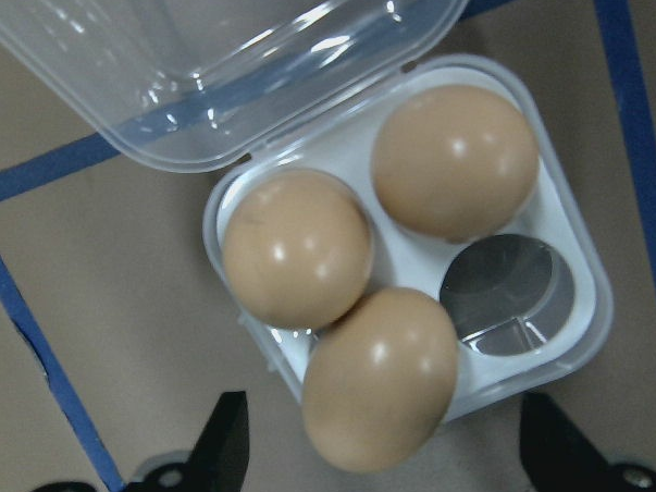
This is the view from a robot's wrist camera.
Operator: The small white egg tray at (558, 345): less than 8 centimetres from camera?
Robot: No.
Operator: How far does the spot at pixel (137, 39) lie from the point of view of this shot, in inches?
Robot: Approximately 6.5 inches.
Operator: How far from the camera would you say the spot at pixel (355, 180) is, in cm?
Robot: Approximately 14.5 centimetres.
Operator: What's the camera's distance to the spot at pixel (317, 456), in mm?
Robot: Approximately 207 millimetres.
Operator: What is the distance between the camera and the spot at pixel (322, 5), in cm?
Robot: Approximately 15.9 centimetres.
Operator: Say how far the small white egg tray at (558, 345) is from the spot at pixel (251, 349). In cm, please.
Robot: Approximately 10.9 centimetres.
